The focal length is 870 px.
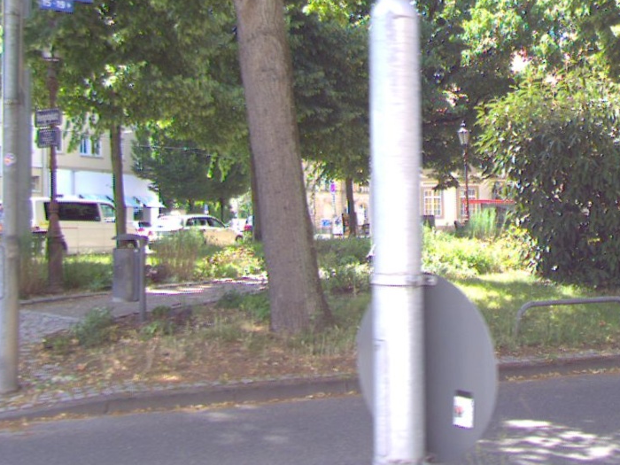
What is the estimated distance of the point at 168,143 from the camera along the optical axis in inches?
2379

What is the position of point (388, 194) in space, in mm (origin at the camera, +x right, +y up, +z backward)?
(254, 117, -2760)

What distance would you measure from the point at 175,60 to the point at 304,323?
1125 cm

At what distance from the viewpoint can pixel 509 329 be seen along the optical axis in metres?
9.38

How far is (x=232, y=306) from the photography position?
989 cm

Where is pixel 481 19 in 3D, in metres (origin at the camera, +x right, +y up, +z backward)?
(6.44, 7.68, -31.84)

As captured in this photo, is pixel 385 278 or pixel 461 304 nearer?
pixel 385 278

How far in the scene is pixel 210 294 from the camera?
11.3 metres

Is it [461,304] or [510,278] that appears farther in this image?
[510,278]

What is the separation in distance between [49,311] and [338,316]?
133 inches

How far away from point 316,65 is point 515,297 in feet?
55.0

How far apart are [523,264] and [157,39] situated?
10.1 meters

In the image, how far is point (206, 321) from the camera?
352 inches

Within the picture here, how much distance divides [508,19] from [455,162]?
16261 mm

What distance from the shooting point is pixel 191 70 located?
1832cm

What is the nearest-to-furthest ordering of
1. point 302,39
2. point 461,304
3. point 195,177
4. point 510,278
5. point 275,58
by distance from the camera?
point 275,58 → point 461,304 → point 510,278 → point 302,39 → point 195,177

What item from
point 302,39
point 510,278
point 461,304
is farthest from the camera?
point 302,39

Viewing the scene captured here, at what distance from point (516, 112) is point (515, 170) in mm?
1005

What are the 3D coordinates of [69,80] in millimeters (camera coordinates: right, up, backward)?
(-5244, 3265, -20025)

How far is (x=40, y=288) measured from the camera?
12424 millimetres

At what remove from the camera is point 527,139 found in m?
12.9

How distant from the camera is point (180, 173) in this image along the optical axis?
197 feet

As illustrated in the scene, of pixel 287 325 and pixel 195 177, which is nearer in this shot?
pixel 287 325
